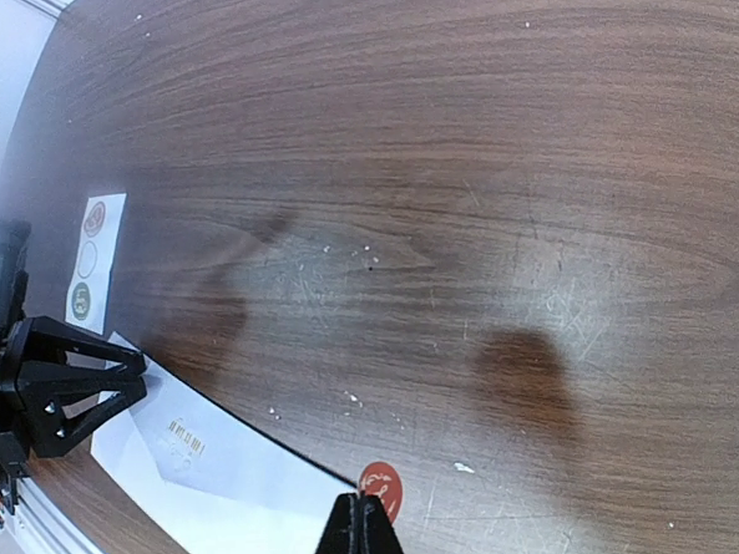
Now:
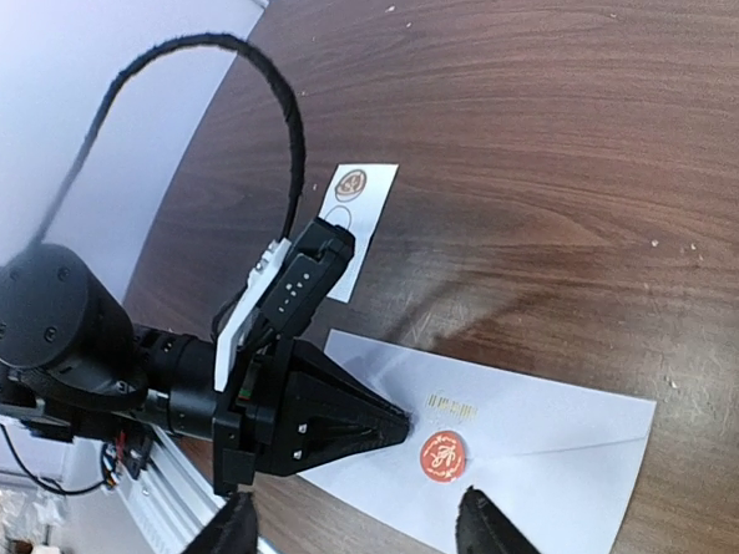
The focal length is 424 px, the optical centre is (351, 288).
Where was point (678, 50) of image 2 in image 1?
[380, 15]
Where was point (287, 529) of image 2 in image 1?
[111, 540]
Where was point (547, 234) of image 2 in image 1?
[231, 252]
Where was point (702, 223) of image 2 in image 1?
[378, 218]
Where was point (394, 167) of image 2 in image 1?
[123, 196]
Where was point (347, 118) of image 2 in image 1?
[95, 147]
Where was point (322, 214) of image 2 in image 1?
[78, 253]
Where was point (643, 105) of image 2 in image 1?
[329, 89]
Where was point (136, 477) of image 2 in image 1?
[13, 512]
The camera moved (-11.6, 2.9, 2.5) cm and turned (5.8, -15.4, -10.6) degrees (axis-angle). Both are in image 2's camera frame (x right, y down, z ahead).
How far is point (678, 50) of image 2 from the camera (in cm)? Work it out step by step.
Same point in image 1: (380, 15)
Lens distortion: too large to triangulate
Depth by eye ≈ 19.3 cm
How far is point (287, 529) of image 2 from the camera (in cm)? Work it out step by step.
Same point in image 1: (111, 540)
Lens distortion: too large to triangulate
Depth by eye ≈ 27.6 cm
